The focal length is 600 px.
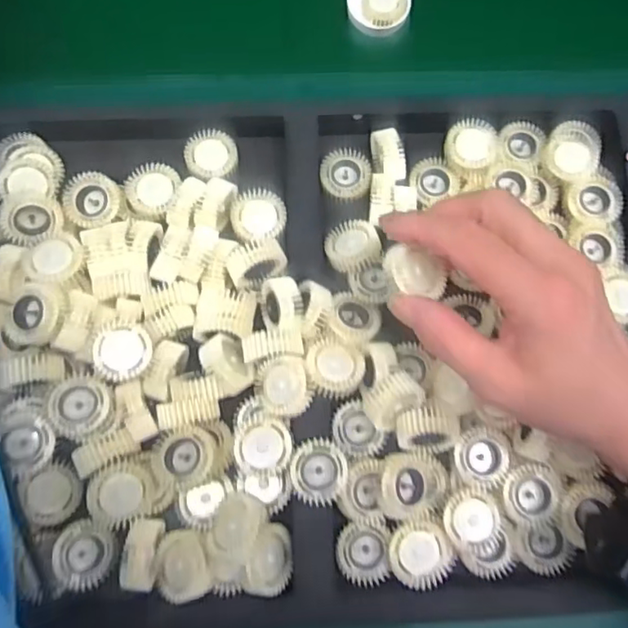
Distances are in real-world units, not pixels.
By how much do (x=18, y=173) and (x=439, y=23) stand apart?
0.531 metres

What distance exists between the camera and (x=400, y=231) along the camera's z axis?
270 millimetres

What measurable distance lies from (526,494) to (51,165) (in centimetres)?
32.7

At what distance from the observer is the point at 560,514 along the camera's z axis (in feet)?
1.031

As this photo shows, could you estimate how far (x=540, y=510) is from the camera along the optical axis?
316 mm

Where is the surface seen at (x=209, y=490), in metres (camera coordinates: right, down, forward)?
(-0.056, 0.093, 0.332)

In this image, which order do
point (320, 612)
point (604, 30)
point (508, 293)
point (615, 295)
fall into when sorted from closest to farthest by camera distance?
point (508, 293)
point (320, 612)
point (615, 295)
point (604, 30)

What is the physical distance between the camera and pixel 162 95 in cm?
40.4

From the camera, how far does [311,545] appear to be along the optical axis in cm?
31.4

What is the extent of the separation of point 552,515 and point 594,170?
20.2 cm

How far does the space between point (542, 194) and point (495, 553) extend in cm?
21.1

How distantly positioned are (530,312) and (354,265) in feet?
0.427

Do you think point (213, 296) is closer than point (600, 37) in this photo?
Yes

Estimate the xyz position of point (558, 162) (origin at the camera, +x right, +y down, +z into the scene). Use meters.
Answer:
(0.152, -0.094, 0.358)

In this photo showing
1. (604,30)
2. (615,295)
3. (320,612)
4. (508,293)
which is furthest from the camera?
(604,30)

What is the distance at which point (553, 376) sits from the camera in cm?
24.7

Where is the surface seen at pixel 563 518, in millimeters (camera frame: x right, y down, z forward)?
(129, 105, 314)

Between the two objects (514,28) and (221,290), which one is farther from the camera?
(514,28)

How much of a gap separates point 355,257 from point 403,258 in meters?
0.067

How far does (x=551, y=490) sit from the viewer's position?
1.054ft

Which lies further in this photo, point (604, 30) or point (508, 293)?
point (604, 30)

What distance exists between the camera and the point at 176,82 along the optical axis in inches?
16.30

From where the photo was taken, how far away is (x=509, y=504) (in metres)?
0.316
